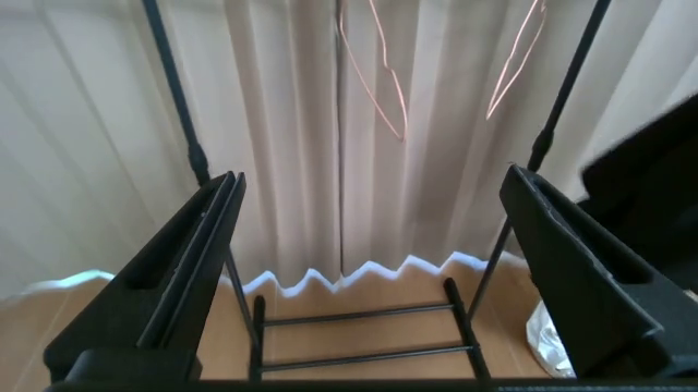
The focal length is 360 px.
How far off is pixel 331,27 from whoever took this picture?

80.9 cm

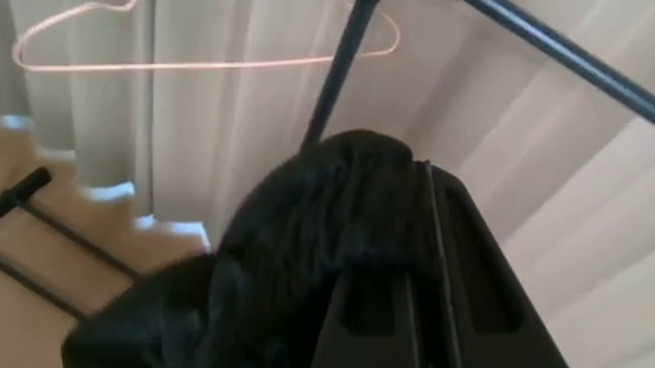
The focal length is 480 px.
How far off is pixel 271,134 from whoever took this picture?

111.9 cm

